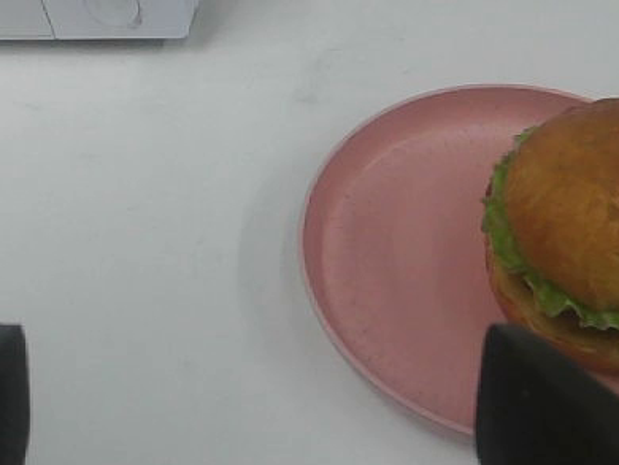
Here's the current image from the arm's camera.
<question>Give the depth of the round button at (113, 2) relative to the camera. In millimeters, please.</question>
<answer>~493mm</answer>
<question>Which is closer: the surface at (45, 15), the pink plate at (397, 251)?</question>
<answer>the pink plate at (397, 251)</answer>
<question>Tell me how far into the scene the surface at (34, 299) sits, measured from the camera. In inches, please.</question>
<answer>~16.4in</answer>
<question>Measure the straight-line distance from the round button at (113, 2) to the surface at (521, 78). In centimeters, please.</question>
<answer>~26.3cm</answer>
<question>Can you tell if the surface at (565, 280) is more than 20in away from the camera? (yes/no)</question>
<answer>no</answer>
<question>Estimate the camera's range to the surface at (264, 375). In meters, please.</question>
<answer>~0.386m</answer>
